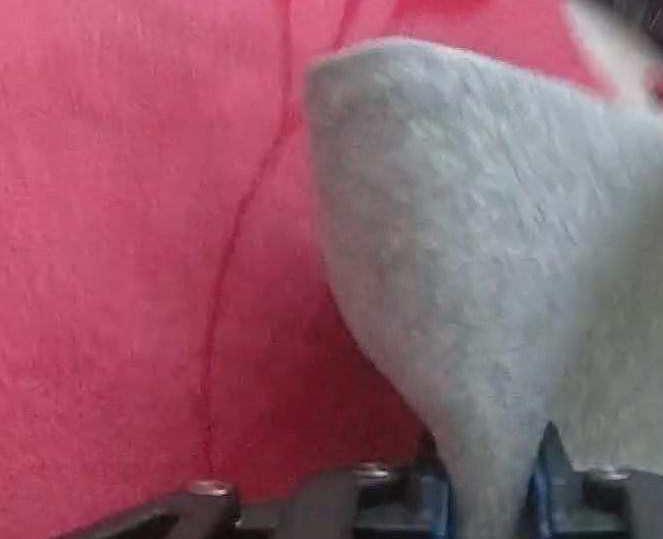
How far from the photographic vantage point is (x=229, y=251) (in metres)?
0.190

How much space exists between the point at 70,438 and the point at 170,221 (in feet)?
0.194

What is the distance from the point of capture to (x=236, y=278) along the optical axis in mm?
187

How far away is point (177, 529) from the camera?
85mm

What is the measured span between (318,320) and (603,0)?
20.5 centimetres

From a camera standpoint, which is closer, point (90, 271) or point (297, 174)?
point (90, 271)

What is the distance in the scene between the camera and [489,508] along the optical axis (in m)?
0.115

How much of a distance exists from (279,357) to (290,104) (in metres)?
0.075

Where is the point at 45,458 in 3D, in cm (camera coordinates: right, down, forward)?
(-6.4, 4.0, 15.4)

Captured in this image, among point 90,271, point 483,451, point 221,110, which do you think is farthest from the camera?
point 221,110

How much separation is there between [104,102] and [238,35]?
48 mm

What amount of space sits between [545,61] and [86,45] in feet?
0.544

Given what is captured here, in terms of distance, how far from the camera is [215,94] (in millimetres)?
205

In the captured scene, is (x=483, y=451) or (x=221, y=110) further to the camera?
(x=221, y=110)

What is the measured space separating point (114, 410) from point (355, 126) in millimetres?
83

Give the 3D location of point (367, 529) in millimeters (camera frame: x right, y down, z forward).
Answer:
(4, 33, 92)

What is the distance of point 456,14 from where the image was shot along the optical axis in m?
0.257

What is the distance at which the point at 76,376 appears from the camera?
16.3 cm

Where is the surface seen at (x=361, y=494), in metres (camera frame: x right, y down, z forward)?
(0.003, 0.030, 0.098)

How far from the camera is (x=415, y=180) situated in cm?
13.2

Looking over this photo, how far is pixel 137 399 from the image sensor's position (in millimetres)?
167

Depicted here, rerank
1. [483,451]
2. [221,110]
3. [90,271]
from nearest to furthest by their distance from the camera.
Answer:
[483,451]
[90,271]
[221,110]
